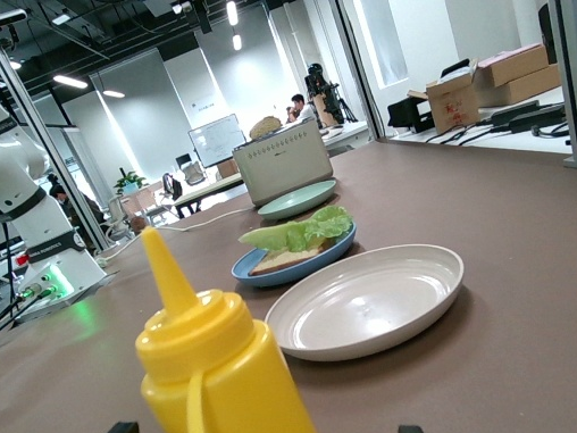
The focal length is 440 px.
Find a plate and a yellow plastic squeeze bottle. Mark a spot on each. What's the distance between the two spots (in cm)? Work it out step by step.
Plate: pixel (373, 300), depth ~ 44.3 cm
Yellow plastic squeeze bottle: pixel (219, 389), depth ~ 12.4 cm
Difference across the image ~ 9.5 cm
Depth difference = 44.3 - 12.4 = 31.9 cm
Total distance = sqrt(difference across the image**2 + depth difference**2) = sqrt(9.5**2 + 31.9**2) = 33.3 cm
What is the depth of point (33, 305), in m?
1.05
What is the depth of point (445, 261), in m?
0.43
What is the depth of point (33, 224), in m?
1.02
